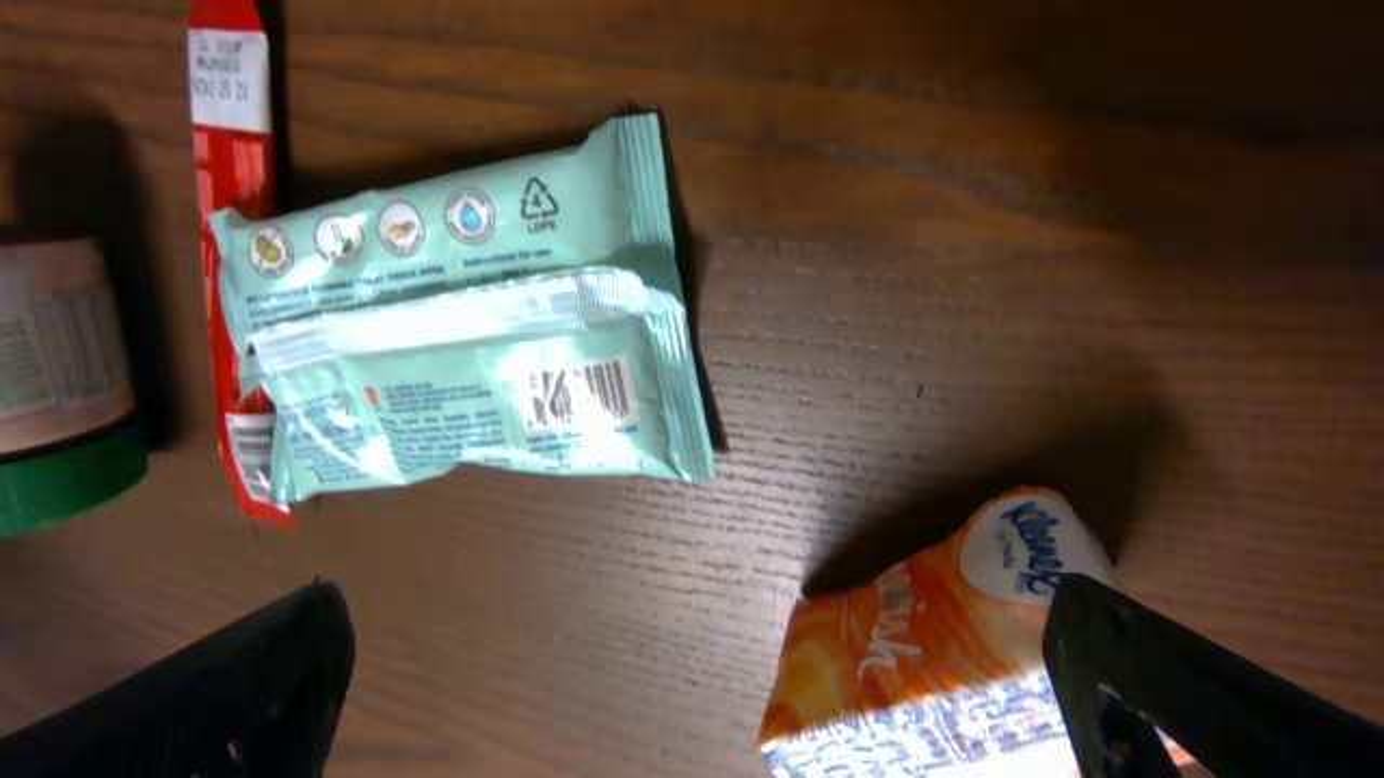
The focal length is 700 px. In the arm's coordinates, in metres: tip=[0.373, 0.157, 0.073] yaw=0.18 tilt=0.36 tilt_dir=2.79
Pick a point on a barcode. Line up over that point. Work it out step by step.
Barcode: pixel (584, 392)
Where the gripper would land: (792, 448)
Error right in the picture ≈ -0.047 m
Error up in the picture ≈ 0.015 m
Picture right, in the arm's axes = (cos(yaw), sin(yaw)) = (cos(0.18), sin(0.18)) = (0.984, 0.179)
Picture up, in the arm's axes = (-sin(yaw), cos(yaw)) = (-0.179, 0.984)
Move = error right · picture right + error up · picture up = -0.047 · (0.984, 0.179) + 0.015 · (-0.179, 0.984) = (-0.049, 0.006) m
New position = tip + move = (0.373, 0.157) + (-0.049, 0.006) = (0.324, 0.163) m
Length of the move = √((-0.049)² + 0.006²) = 0.049 m
Lined up before moving (within 0.02 m)? 0.049 ≥ 0.02, so no
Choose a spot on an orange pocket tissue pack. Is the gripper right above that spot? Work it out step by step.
Orange pocket tissue pack: pixel (911, 694)
Where the gripper would land: (792, 448)
Error right in the picture ≈ 0.031 m
Error up in the picture ≈ -0.026 m
Picture right, in the arm's axes = (cos(yaw), sin(yaw)) = (cos(0.18), sin(0.18)) = (0.984, 0.179)
Picture up, in the arm's axes = (-sin(yaw), cos(yaw)) = (-0.179, 0.984)
Move = error right · picture right + error up · picture up = 0.031 · (0.984, 0.179) + (-0.026) · (-0.179, 0.984) = (0.035, -0.020) m
New position = tip + move = (0.373, 0.157) + (0.035, -0.020) = (0.408, 0.137) m
Length of the move = √(0.035² + (-0.020)²) = 0.040 m
Lined up (within 0.02 m)? 0.040 ≥ 0.02, so no
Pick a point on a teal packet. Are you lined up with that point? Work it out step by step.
Teal packet: pixel (526, 374)
Where the gripper would land: (792, 448)
Error right in the picture ≈ -0.062 m
Error up in the picture ≈ 0.018 m
Picture right, in the arm's axes = (cos(yaw), sin(yaw)) = (cos(0.18), sin(0.18)) = (0.984, 0.179)
Picture up, in the arm's axes = (-sin(yaw), cos(yaw)) = (-0.179, 0.984)
Move = error right · picture right + error up · picture up = -0.062 · (0.984, 0.179) + 0.018 · (-0.179, 0.984) = (-0.064, 0.007) m
New position = tip + move = (0.373, 0.157) + (-0.064, 0.007) = (0.309, 0.164) m
Length of the move = √((-0.064)² + 0.007²) = 0.064 m
Lined up (within 0.02 m)? 0.064 ≥ 0.02, so no
